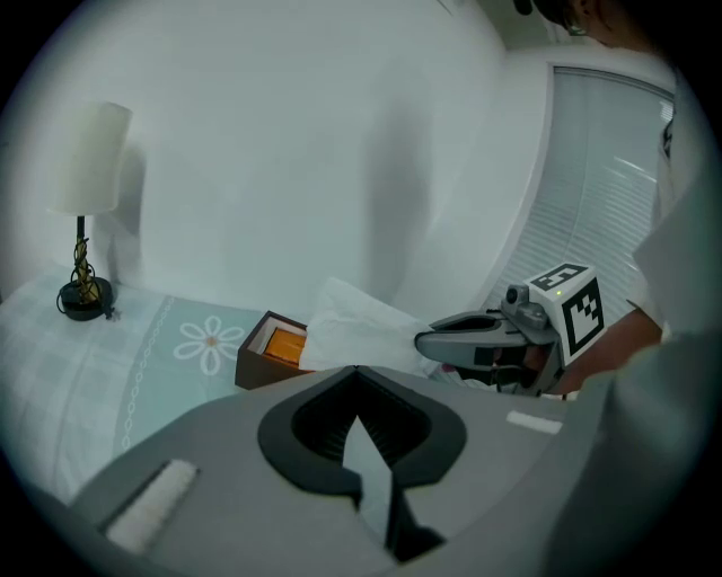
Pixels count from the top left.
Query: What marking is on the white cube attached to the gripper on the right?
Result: It has black-and-white square marker patterns on its faces.
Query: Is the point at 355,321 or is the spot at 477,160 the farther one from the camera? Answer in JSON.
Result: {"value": "spot at 477,160"}
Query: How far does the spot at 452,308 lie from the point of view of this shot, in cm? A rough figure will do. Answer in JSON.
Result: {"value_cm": 54}
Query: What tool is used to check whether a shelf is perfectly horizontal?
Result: A spirit level
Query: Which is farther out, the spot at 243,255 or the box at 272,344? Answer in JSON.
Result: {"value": "spot at 243,255"}
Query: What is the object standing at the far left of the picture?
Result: A table lamp
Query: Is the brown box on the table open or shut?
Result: The brown box is open, with something orange visible inside.
